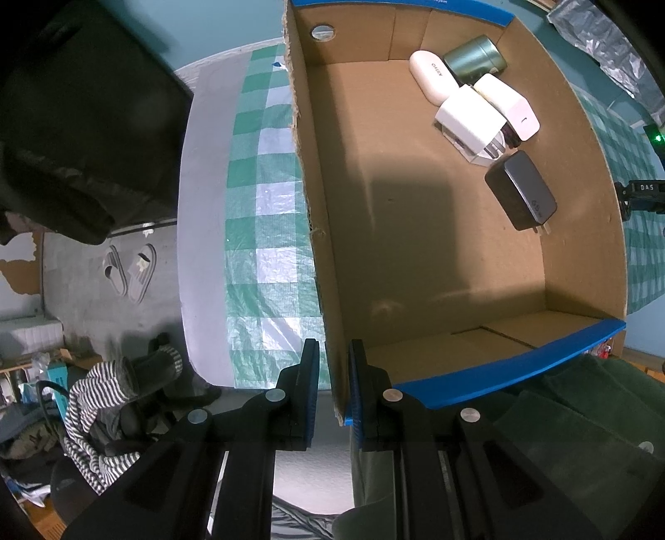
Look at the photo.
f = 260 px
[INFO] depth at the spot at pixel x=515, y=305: 19.9 cm
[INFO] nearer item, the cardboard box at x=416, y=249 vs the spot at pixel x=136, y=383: The cardboard box at x=416, y=249
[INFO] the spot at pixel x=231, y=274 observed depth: 21.7 cm
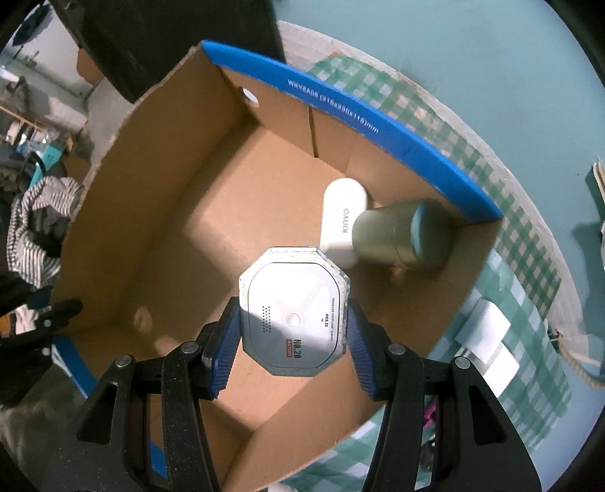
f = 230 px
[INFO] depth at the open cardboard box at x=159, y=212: 20.6 cm
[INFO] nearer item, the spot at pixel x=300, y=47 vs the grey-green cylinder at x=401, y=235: The grey-green cylinder at x=401, y=235
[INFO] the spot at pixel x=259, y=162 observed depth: 21.5 cm
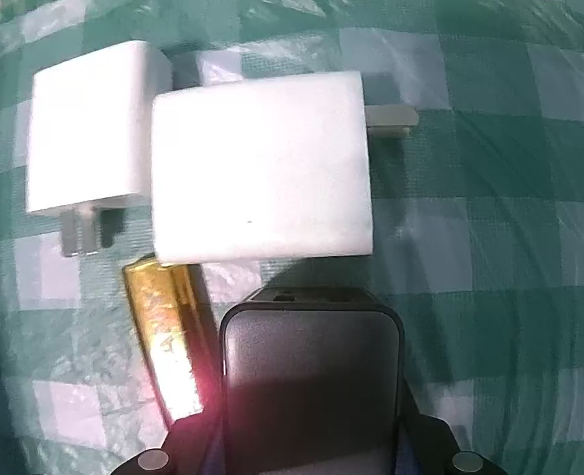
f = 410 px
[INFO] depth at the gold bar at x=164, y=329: 12.5 cm
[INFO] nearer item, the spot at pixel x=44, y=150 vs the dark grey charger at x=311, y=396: The dark grey charger at x=311, y=396
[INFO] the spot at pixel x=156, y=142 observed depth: 10.7 cm
